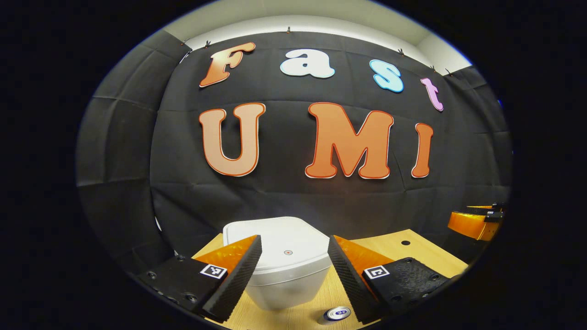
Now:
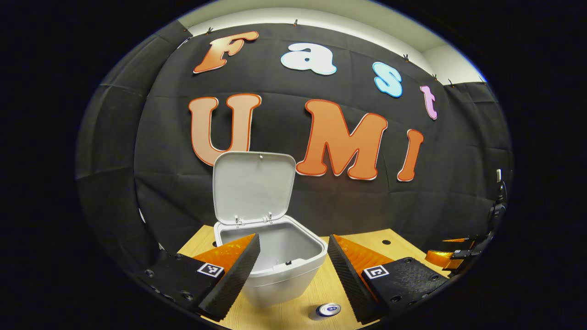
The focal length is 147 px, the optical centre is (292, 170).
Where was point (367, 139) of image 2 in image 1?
[374, 137]
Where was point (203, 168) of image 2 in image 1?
[217, 178]
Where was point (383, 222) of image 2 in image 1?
[402, 223]
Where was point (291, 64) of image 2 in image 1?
[290, 71]
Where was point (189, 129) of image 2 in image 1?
[201, 141]
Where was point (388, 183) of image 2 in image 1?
[402, 180]
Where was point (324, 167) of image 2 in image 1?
[334, 169]
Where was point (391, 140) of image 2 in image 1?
[400, 136]
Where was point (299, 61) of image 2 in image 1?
[297, 67]
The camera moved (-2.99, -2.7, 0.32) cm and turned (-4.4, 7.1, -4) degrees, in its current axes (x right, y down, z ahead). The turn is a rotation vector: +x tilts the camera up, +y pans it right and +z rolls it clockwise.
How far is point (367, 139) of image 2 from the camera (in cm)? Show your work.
Match in image 1: (374, 137)
Lens distortion: too large to triangulate
Estimated depth ≈ 57.5 cm
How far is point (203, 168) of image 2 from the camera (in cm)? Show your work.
Match in image 1: (217, 178)
Lens distortion: too large to triangulate
Estimated depth ≈ 57.4 cm
